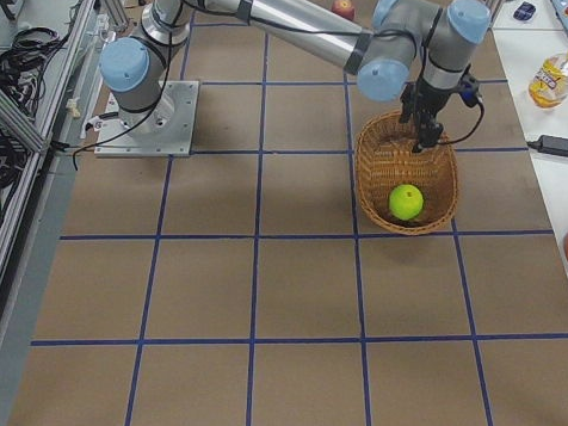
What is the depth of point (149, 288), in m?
1.005
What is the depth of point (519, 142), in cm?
119.1
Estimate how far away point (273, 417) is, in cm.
87.6
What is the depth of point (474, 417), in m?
0.872
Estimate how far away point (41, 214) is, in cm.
198.6
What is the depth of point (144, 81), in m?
1.052
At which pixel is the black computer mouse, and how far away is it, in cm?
(526, 11), 153.2 cm
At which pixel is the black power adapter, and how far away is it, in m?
(556, 146), 1.256 m
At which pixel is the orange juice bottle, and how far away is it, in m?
(556, 80), 1.259 m
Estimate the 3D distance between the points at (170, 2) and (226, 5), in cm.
30.3
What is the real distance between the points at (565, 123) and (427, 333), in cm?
80.3
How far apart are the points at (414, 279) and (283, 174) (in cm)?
41.5
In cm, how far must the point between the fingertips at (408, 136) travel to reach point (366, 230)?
24.8
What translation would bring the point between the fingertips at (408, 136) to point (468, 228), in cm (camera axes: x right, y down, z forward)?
16.1, 21.8, 6.6
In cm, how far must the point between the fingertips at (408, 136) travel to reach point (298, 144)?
31.6
